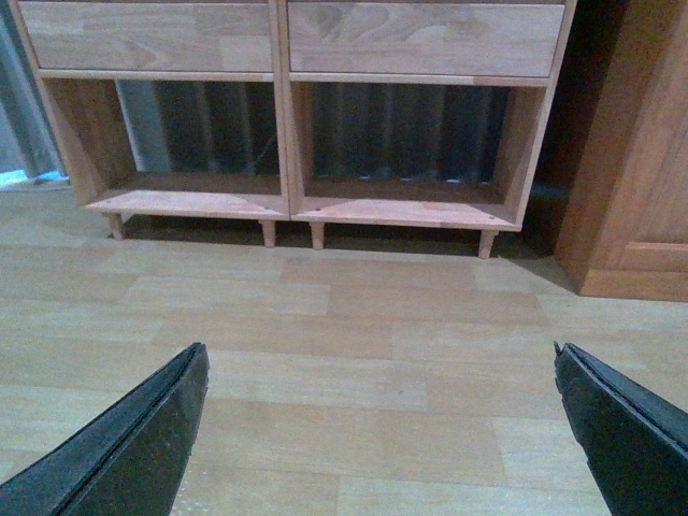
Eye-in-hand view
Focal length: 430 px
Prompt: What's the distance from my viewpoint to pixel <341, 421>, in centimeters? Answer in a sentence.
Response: From the viewpoint of this photo, pixel <341, 421> is 71.3 cm away.

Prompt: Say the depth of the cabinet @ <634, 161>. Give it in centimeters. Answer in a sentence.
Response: The cabinet @ <634, 161> appears at a camera distance of 86.0 cm.

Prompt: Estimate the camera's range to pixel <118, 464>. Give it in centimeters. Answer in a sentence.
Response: From the lens, pixel <118, 464> is about 6.7 cm away.

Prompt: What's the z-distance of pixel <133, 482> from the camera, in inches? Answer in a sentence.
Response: The depth of pixel <133, 482> is 2.8 in.

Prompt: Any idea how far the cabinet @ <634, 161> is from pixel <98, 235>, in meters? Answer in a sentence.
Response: The actual distance between the cabinet @ <634, 161> and pixel <98, 235> is close to 1.339 m.

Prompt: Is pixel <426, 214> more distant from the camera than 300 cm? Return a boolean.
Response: false

